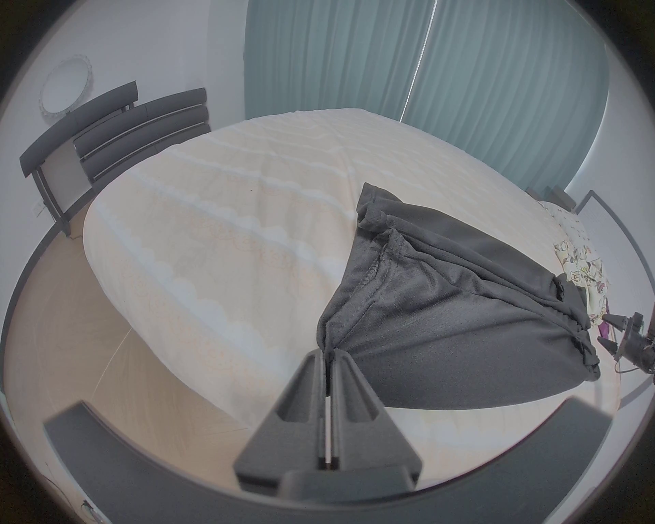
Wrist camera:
Is the point at (205, 120) more remote from the camera than the point at (413, 164)? Answer yes or no. -> yes
From where the camera stands, is the point at (234, 203) or the point at (436, 271) closer? -> the point at (436, 271)
farther from camera: the point at (361, 163) or the point at (290, 246)? -> the point at (361, 163)
Depth estimate for the point at (487, 273), please. (in centimeters) A rough figure will do. Write numbers in words. -> fourteen centimetres
How distant is the point at (205, 120) from the point at (234, 203)? (in centimeters) A rough figure will do. Write numbers in words. -> two hundred two centimetres
What's the spatial distance between the point at (436, 271) and the point at (361, 163)? (in centimeters) A rough figure will do. Write numbers in words. -> twenty-three centimetres
